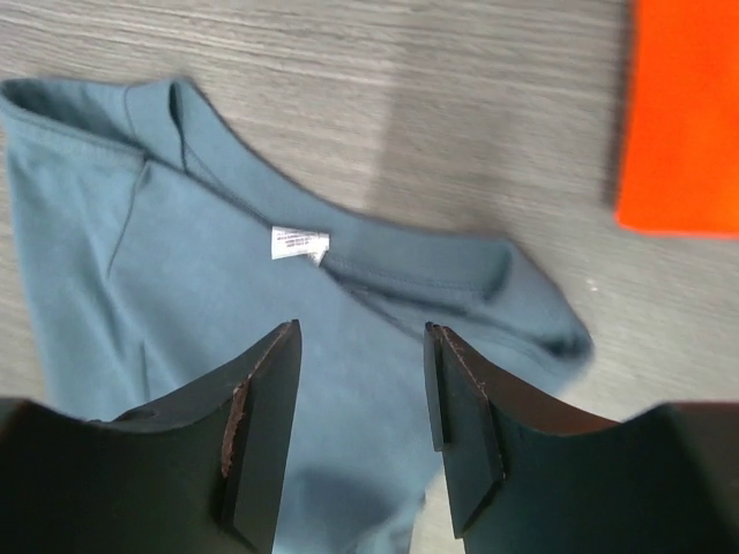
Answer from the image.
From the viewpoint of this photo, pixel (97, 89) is 0.211 m away.
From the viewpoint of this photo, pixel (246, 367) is 0.098 m away.
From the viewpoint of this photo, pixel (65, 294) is 0.258 m away.
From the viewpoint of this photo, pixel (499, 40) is 0.160 m away.
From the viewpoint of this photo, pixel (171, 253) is 0.227 m away.
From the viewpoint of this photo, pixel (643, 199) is 0.151 m away.
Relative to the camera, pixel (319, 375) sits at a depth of 0.223 m.
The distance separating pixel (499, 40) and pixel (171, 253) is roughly 0.177 m.
